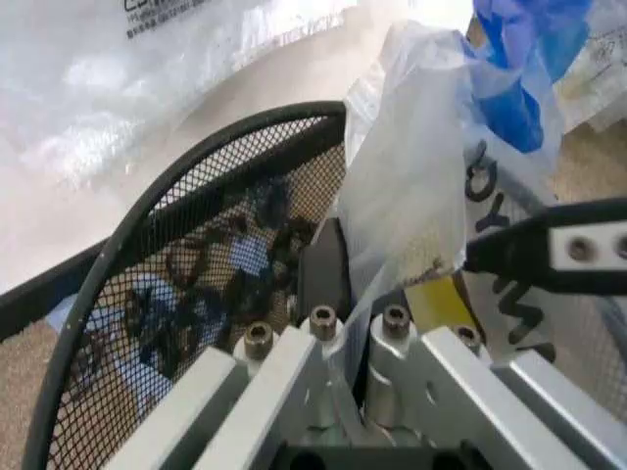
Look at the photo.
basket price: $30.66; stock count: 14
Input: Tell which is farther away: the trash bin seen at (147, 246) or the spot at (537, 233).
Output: the trash bin seen at (147, 246)
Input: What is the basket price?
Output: $30.66
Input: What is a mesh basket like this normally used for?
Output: It is normally used for holding trash or other loose items.
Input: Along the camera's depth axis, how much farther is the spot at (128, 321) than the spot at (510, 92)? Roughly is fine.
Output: 28 centimeters
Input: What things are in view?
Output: Mesh basket, clear plastic bags, blue plastic, metal gripper, bolts
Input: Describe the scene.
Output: A metal gripper reaches over a black mesh basket with a rounded rim, with crumpled clear plastic between its parts. Dark and pale blue items show through the mesh. More plastic packaging, some of it blue, lies around the basket.
